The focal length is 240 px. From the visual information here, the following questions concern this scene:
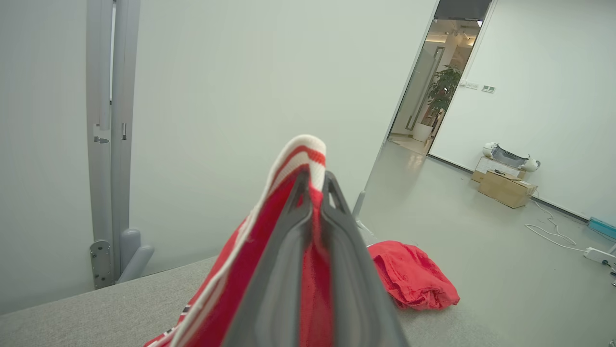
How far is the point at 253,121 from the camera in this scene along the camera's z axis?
25.39 inches

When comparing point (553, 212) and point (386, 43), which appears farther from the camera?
point (553, 212)

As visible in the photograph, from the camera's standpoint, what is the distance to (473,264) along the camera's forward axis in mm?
1469

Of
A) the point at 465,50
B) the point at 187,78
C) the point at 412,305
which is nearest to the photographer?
the point at 412,305

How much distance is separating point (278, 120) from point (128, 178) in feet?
1.305

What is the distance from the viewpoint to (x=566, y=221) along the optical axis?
8.536 feet

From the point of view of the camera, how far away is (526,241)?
1961 mm

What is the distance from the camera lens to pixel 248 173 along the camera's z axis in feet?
2.329

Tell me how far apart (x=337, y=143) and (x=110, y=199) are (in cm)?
70.6

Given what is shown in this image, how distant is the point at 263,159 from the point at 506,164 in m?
3.547

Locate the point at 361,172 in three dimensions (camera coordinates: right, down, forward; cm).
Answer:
(25.5, 3.3, 111.5)

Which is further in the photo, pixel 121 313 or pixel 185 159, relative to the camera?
pixel 185 159

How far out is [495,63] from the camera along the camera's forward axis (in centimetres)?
314.0

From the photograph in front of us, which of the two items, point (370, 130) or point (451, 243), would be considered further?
point (451, 243)

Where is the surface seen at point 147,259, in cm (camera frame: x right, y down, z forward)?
(-41.5, 24.3, 59.6)

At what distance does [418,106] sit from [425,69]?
643 mm

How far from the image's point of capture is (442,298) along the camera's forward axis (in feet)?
1.309

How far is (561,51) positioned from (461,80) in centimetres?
111.7

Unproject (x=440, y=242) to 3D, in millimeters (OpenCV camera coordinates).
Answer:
(932, 540, 1630)

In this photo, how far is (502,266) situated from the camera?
152.9 centimetres

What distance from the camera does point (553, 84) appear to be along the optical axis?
2.678 metres

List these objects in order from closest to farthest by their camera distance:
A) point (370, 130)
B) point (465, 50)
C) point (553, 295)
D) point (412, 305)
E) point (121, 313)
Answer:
point (121, 313) → point (412, 305) → point (370, 130) → point (553, 295) → point (465, 50)

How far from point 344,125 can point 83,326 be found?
0.832 metres
